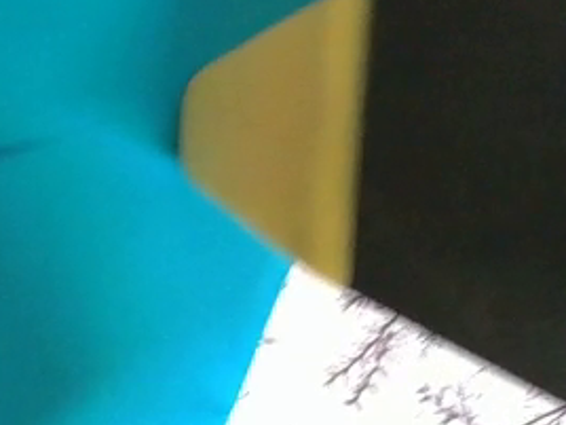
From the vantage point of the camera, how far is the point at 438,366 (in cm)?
16.0

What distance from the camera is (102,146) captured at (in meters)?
0.12

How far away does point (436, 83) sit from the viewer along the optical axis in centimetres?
9.0

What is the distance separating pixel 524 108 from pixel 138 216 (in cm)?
6.0

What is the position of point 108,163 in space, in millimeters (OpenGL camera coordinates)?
(-25, 7, -120)

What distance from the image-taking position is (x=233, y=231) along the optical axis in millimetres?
132

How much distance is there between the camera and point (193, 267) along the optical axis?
5.06 inches

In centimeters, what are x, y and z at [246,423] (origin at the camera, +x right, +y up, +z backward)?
(-0.6, -3.6, -13.8)

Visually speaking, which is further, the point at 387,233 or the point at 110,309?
the point at 110,309

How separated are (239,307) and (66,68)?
0.05 meters

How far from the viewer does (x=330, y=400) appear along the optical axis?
147 mm

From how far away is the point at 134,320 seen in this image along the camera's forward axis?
12.4 centimetres

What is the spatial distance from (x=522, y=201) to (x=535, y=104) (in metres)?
0.01

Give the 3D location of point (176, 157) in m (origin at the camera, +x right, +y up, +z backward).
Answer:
(-0.016, 0.008, -0.125)

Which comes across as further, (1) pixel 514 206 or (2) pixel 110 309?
(2) pixel 110 309

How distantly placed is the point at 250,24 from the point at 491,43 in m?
0.05

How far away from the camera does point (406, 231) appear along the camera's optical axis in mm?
92

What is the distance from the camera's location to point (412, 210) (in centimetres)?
9.2

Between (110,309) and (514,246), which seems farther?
(110,309)

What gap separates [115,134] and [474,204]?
5.5 centimetres

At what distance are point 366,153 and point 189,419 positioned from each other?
0.195 ft
